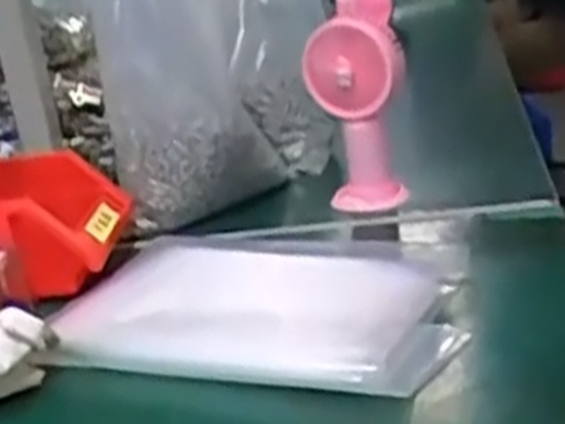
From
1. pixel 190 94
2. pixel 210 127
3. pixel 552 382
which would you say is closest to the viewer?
pixel 552 382

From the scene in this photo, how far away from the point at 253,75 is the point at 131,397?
1.555 feet

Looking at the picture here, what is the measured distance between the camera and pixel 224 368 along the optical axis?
1.967ft

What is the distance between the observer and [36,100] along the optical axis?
3.321 ft

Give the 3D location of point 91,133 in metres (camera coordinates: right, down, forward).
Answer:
(-0.190, -0.078, 1.055)

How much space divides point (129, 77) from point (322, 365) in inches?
20.55

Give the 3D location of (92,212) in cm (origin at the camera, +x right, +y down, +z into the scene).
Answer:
(-15.2, 0.1, 84.9)

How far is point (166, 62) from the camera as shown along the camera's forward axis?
0.966 m

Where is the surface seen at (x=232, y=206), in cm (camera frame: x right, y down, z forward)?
(-4.3, -0.5, 90.0)

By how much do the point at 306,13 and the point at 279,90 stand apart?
0.449ft

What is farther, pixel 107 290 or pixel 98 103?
pixel 98 103

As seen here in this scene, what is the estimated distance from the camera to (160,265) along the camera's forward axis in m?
0.747

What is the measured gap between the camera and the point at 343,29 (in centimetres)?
83.6

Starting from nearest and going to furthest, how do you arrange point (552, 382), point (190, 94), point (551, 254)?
point (552, 382), point (551, 254), point (190, 94)

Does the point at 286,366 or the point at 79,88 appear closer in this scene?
the point at 286,366

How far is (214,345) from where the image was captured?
60.0 cm

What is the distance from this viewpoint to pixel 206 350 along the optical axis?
603 mm

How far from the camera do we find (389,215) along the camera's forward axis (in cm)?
82.6

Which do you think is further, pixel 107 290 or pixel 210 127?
pixel 210 127

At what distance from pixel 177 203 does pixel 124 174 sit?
0.061m

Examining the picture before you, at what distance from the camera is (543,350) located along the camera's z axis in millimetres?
586

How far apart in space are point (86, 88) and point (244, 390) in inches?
20.54

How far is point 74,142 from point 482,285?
1.712ft
